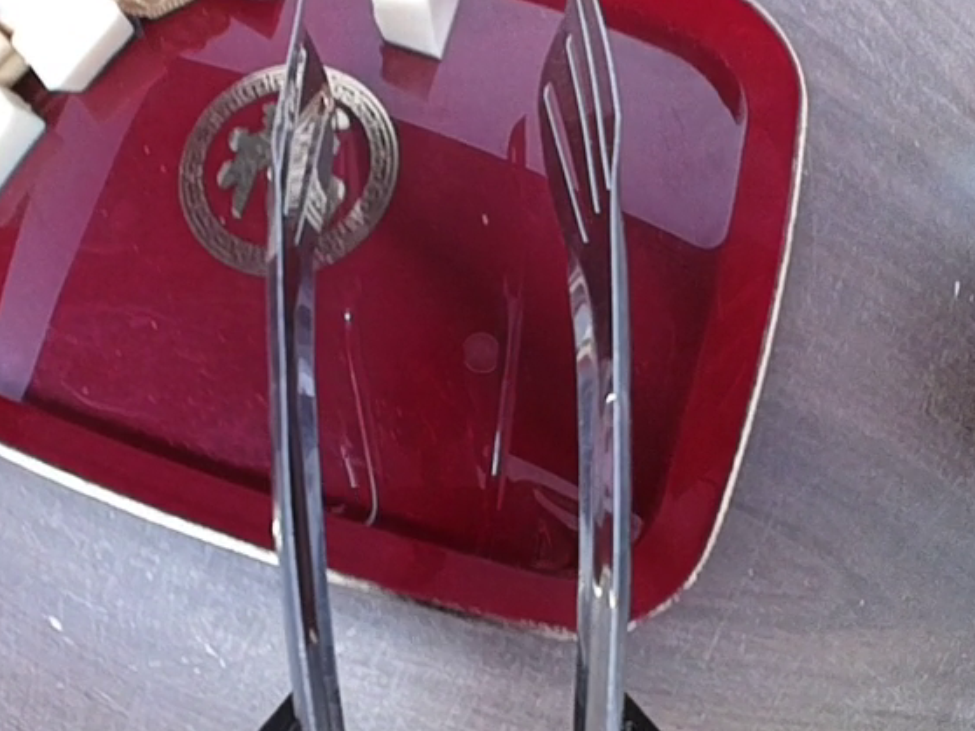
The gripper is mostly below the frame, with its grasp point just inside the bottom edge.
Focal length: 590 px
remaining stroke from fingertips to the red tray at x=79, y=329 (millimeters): 65
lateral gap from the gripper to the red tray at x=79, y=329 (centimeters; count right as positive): -10
